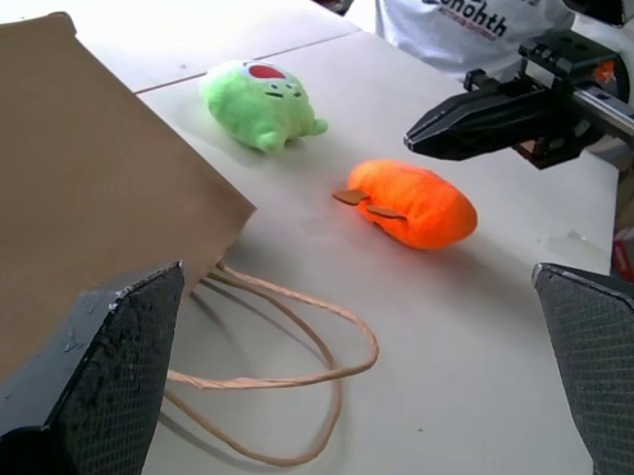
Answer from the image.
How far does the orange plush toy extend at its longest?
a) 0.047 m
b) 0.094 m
b
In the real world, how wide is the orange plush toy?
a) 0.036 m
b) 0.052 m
b
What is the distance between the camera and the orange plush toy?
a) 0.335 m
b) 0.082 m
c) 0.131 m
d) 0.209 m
a
